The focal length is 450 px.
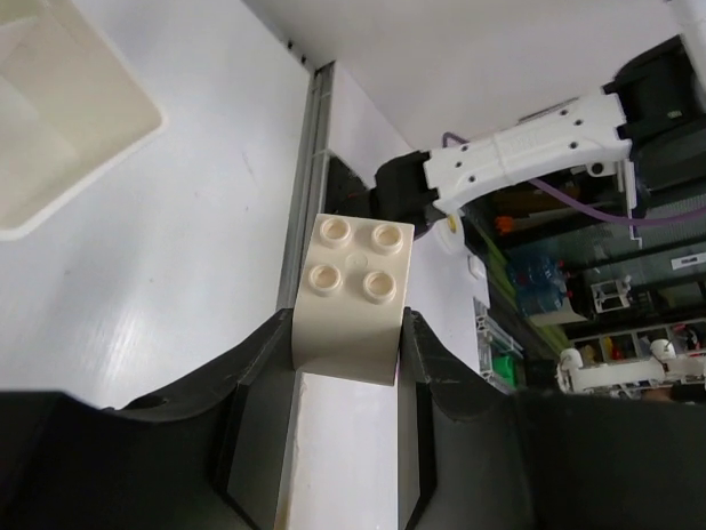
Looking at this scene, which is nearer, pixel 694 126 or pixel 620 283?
pixel 694 126

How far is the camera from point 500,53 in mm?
690

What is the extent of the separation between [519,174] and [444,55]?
13.01 inches

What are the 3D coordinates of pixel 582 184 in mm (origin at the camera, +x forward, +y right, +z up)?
(4005, 2059, 723)

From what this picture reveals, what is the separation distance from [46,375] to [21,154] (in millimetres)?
149

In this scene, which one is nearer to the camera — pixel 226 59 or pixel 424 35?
pixel 226 59

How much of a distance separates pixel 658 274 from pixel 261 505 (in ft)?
16.617

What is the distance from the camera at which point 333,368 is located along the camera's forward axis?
135mm

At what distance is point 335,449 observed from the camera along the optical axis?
0.476 m

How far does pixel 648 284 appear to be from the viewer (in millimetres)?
4281

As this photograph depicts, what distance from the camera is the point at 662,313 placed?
4.346 m

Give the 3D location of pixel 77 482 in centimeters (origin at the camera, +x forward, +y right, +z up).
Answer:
(4.1, -2.6, -2.0)

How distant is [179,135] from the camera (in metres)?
0.425

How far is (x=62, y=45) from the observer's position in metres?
0.281

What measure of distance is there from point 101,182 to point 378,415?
1.316 feet

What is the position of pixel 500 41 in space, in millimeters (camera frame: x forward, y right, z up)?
(673, 222, 336)

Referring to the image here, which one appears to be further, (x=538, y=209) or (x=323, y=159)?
(x=538, y=209)

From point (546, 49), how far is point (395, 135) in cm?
27.7

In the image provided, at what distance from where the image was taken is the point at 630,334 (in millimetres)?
4555

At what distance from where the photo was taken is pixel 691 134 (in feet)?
1.250

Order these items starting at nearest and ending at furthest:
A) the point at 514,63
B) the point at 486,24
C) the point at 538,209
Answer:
the point at 486,24
the point at 514,63
the point at 538,209

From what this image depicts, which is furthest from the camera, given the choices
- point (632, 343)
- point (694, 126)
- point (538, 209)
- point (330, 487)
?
point (632, 343)

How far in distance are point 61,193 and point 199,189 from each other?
0.654 ft
